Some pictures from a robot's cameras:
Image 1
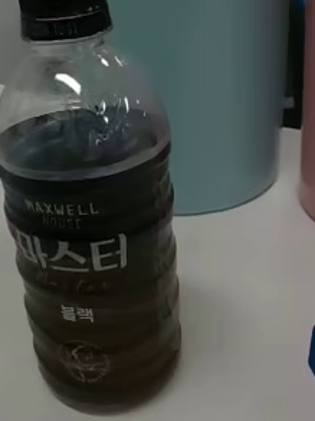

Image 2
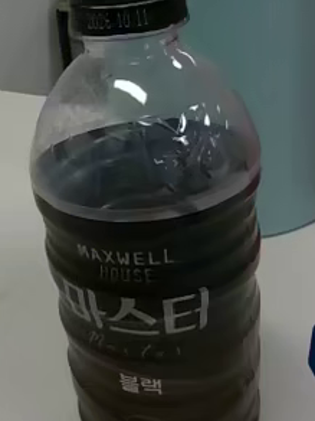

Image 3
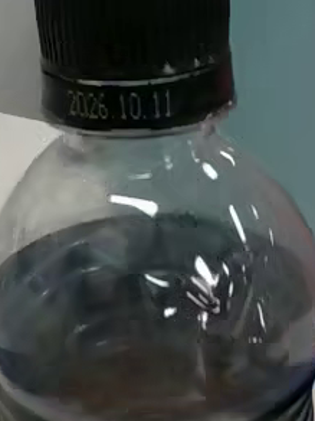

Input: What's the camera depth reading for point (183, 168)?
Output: 8.9cm
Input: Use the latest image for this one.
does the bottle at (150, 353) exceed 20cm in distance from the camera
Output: No
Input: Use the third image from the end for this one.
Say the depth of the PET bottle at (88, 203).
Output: 19.4cm
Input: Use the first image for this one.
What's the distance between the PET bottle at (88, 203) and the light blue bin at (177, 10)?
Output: 16.7cm
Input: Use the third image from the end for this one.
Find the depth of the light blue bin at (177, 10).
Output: 31.5cm
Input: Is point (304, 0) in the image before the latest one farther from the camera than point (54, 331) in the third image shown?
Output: Yes
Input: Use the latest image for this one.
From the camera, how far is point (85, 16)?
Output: 7.6cm
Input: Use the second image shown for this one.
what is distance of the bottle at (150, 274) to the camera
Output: 15.3cm
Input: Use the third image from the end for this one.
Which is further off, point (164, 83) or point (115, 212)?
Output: Point (164, 83)
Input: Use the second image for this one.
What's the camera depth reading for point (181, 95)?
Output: 14.8cm
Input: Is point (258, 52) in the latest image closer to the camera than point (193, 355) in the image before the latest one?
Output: No
